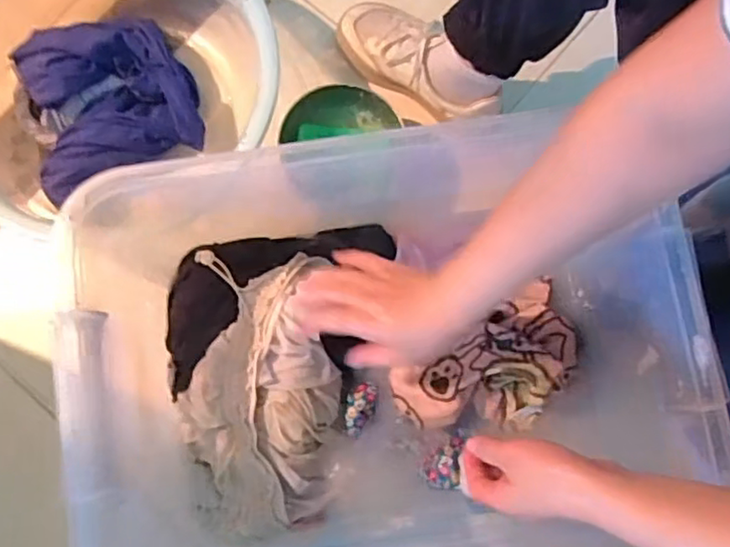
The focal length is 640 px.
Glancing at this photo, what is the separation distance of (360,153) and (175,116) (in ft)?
1.19

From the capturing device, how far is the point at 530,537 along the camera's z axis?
0.51 metres

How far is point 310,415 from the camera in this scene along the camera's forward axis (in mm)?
608

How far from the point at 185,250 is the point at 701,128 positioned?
471 millimetres

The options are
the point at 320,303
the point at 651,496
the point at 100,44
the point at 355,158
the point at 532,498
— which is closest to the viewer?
the point at 651,496

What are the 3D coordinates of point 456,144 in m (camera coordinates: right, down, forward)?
(0.071, -0.100, 0.497)

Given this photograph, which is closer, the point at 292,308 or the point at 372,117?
the point at 292,308

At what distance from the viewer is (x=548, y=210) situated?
0.41 m

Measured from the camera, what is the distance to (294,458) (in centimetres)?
59.8

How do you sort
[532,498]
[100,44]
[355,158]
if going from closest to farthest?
1. [532,498]
2. [355,158]
3. [100,44]

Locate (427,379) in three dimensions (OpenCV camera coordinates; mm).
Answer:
(61, 104, 625)

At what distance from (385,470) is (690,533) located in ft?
1.05

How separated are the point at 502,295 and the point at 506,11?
10.27 inches

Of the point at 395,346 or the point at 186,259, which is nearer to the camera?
the point at 395,346

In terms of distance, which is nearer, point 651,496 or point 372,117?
point 651,496

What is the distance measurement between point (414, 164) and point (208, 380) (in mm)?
277

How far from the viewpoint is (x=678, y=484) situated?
403 millimetres

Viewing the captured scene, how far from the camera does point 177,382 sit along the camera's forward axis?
623 millimetres

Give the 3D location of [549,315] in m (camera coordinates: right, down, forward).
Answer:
(0.184, 0.042, 0.636)

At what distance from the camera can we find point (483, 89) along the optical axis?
72.3cm

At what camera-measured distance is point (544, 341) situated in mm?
638

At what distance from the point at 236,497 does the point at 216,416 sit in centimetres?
8.2

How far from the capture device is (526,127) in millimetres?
494
